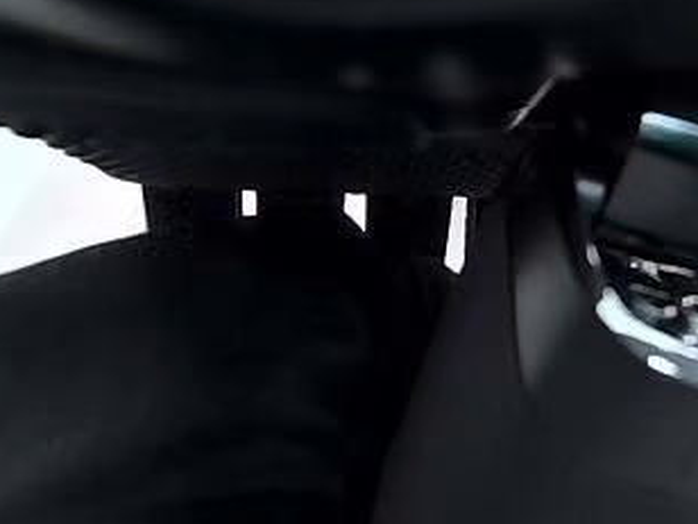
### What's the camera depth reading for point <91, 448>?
About 10.1 centimetres.

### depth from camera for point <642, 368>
About 5.8 centimetres.

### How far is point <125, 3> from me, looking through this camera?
About 5.7 centimetres.

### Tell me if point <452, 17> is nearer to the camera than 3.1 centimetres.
No.

